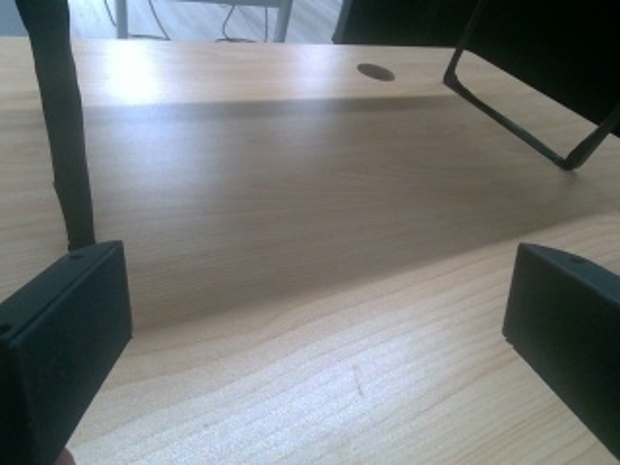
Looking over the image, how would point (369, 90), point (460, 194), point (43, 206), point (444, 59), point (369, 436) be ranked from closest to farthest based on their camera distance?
point (369, 436) → point (43, 206) → point (460, 194) → point (369, 90) → point (444, 59)

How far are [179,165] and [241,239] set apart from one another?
7.4 cm

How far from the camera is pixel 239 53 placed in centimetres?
42.0

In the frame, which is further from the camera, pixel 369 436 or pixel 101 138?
pixel 101 138

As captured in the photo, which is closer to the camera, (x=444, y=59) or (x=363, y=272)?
(x=363, y=272)

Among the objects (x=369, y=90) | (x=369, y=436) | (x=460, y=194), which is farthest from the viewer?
(x=369, y=90)

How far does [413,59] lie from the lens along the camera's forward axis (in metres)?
0.521

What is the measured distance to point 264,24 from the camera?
245.8cm

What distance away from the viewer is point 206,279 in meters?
0.198

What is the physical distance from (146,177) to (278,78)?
0.196m

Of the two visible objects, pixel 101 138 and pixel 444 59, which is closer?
pixel 101 138

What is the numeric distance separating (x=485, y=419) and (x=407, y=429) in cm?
3.5

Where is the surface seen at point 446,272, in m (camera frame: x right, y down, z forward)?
(0.075, 0.022, 0.240)

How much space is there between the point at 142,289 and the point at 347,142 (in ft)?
0.661

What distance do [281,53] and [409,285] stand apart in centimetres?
32.0

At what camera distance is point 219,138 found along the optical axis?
29.4 cm

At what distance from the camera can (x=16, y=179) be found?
0.219 meters

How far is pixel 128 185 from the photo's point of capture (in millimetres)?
236

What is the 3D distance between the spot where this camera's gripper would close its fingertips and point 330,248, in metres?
0.120

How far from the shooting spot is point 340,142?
1.069 feet

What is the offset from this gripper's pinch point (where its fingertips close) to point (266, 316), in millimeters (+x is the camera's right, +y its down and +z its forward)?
(-22, 30, 75)

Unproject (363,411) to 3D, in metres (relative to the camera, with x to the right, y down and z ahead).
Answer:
(0.020, 0.070, 0.165)

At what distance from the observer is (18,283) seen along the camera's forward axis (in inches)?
6.81

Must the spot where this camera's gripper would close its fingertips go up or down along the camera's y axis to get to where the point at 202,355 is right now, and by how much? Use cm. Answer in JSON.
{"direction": "down", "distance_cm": 4.2}

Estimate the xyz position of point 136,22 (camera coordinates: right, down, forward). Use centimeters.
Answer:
(-93.4, -113.2, 219.5)

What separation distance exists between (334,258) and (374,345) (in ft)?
0.179

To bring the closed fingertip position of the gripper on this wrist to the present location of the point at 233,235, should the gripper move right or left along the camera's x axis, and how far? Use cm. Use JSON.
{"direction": "left", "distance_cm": 4.3}
